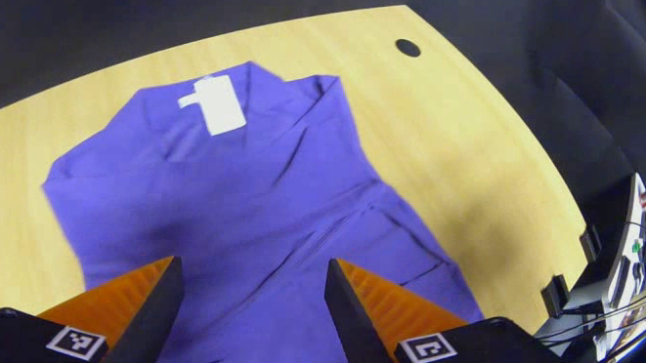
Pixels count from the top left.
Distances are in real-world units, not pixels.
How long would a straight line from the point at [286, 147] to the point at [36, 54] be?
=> ~0.408 m
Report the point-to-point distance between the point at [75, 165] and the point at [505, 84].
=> ~0.974 m
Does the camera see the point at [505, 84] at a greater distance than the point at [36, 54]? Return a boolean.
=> true
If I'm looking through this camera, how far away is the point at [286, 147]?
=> ~0.412 m
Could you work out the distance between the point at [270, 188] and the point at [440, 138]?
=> ~0.304 m
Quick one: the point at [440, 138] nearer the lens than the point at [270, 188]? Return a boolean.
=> false
